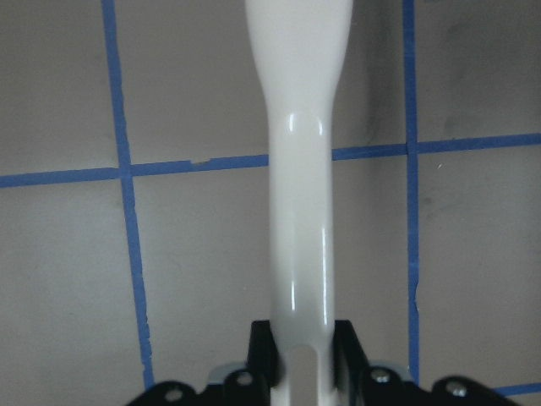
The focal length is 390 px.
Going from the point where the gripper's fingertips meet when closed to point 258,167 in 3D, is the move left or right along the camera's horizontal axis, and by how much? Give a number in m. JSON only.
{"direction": "left", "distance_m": 0.026}

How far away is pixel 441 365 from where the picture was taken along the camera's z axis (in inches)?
14.55

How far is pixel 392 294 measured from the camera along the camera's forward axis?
1.171 feet

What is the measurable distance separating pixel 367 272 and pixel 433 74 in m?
0.182

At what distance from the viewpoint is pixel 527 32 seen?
13.09 inches

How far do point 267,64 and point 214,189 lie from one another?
0.201m

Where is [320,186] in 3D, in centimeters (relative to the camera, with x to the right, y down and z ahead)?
(1.6, -0.5, 14.1)

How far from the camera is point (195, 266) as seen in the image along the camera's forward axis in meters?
0.342

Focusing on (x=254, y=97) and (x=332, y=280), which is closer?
(x=332, y=280)

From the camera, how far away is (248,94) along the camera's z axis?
325 mm

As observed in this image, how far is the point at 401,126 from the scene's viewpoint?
337 millimetres

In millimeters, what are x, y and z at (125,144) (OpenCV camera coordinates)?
(-125, -47, 324)

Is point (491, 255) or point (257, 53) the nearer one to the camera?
point (257, 53)

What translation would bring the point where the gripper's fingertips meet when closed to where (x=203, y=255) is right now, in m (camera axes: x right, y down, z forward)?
(-0.074, -0.012, 0.181)

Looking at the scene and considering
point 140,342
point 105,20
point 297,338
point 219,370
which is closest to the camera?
point 219,370

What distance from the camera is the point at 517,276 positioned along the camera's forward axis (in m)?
0.362

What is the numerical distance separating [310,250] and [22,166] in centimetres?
29.0

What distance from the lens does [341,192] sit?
0.341m

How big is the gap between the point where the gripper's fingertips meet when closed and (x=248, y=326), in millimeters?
203

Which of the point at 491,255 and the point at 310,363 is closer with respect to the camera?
the point at 310,363

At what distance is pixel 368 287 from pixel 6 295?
0.316 m

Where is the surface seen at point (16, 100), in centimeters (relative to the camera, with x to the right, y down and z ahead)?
(-20.9, -8.1, 31.4)

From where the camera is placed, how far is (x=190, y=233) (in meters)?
0.338

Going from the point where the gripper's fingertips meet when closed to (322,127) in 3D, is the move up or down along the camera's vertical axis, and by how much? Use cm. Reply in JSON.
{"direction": "up", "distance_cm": 8.7}

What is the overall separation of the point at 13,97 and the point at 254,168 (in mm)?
202

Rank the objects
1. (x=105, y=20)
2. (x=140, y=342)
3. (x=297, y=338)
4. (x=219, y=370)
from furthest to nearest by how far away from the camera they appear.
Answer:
(x=140, y=342) → (x=105, y=20) → (x=297, y=338) → (x=219, y=370)

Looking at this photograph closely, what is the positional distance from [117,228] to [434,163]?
280mm
